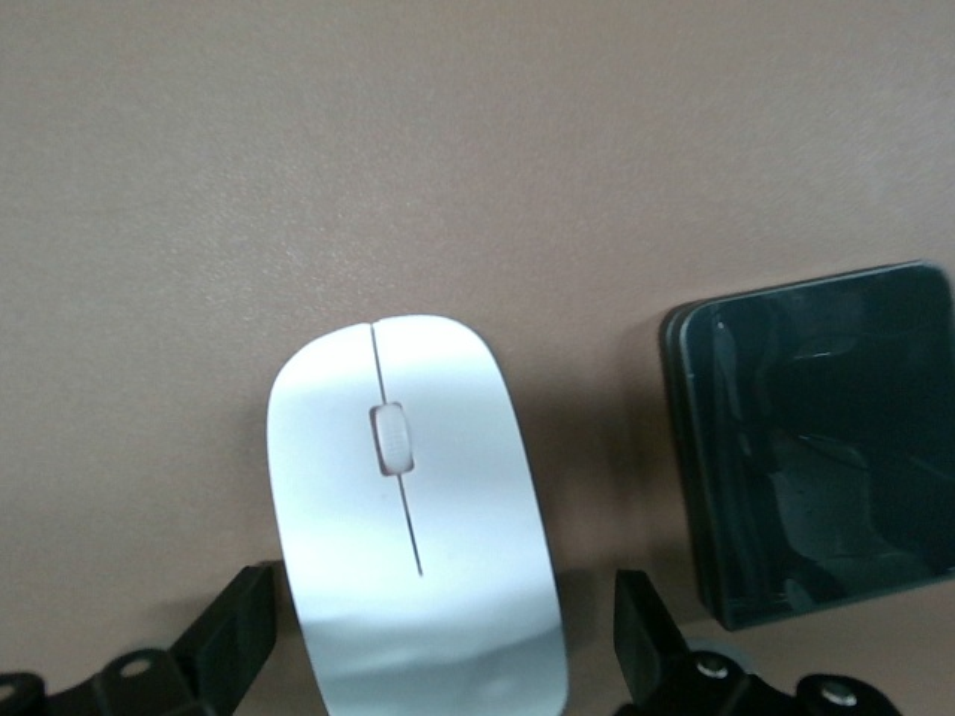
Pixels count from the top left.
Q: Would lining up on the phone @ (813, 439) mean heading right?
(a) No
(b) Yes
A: (b) Yes
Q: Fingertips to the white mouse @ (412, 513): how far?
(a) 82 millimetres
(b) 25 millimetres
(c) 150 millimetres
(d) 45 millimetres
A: (d) 45 millimetres
